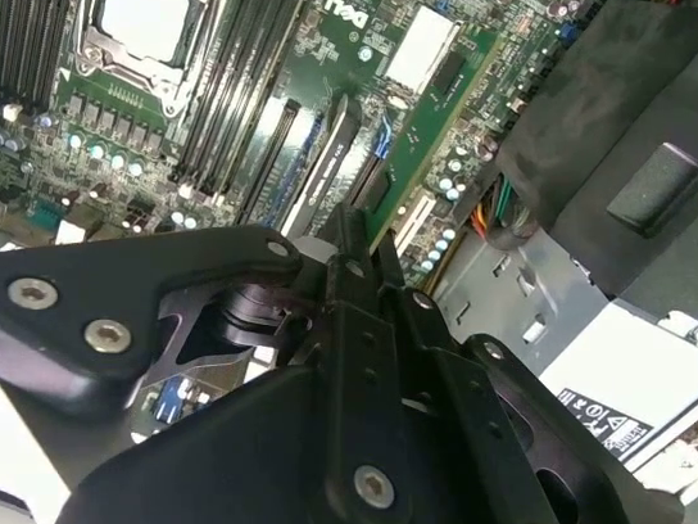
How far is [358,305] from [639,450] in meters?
0.202

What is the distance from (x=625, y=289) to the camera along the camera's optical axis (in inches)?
7.77

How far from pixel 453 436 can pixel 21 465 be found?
0.064 metres

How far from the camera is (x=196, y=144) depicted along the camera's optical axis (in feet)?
1.058

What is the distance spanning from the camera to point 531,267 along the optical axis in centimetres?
26.5

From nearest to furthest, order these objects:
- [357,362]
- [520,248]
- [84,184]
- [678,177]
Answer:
[357,362]
[678,177]
[520,248]
[84,184]

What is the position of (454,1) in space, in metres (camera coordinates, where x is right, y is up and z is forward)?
(0.058, 0.143, 0.282)

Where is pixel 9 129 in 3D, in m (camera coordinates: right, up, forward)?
(-0.222, 0.087, 0.319)

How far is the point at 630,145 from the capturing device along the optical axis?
200mm

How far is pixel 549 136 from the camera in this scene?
250mm

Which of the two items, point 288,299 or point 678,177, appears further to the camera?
point 678,177

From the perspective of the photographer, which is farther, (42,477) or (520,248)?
(520,248)

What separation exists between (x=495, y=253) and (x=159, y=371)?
0.815 feet

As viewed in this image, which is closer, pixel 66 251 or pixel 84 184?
pixel 66 251

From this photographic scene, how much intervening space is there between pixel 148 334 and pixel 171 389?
0.218 meters

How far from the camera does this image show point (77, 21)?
0.286 meters

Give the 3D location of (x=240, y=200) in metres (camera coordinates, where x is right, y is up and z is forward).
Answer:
(-0.074, 0.041, 0.341)

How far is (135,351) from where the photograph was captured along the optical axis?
70 millimetres

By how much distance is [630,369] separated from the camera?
8.64 inches

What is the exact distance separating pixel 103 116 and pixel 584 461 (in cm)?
31.8

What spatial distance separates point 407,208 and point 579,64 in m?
0.129

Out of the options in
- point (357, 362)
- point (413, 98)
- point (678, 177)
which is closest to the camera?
point (357, 362)

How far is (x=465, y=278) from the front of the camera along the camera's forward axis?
1.084 ft
